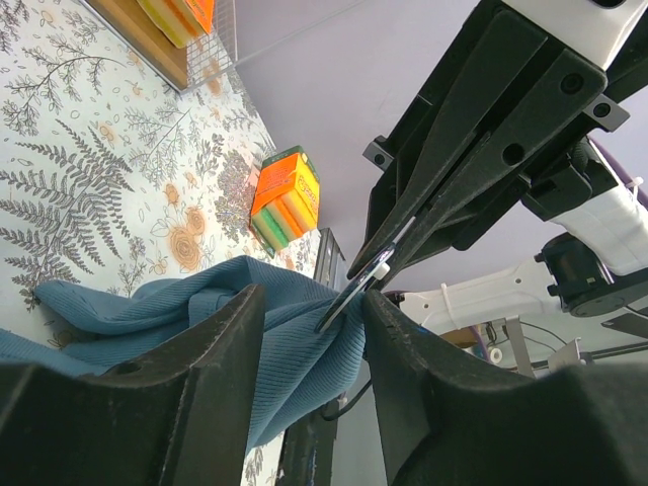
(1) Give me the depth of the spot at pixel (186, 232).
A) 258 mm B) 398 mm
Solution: B)
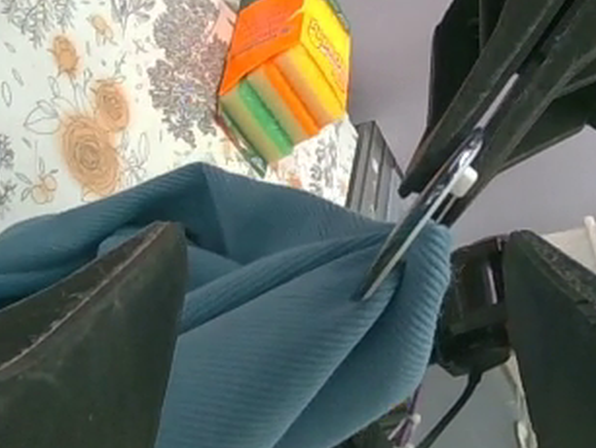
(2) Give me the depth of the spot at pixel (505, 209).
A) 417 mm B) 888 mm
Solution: B)
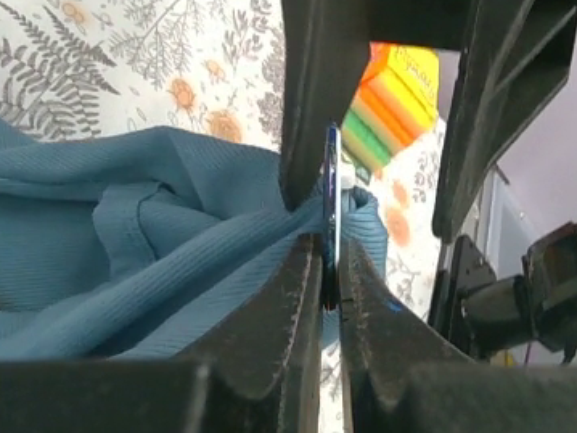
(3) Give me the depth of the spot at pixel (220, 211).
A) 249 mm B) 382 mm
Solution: A)
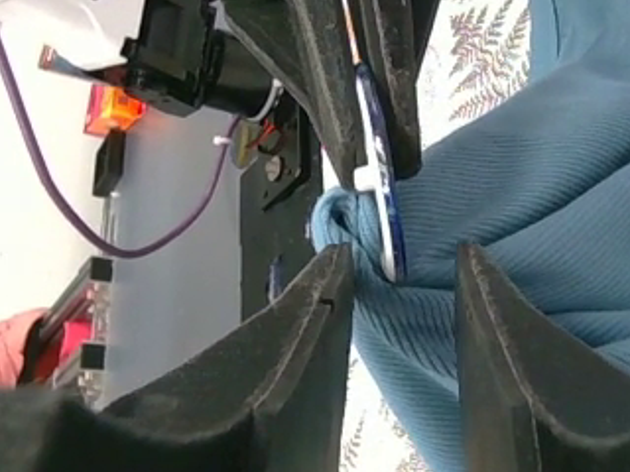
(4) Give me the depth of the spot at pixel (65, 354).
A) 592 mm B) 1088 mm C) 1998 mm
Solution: B)
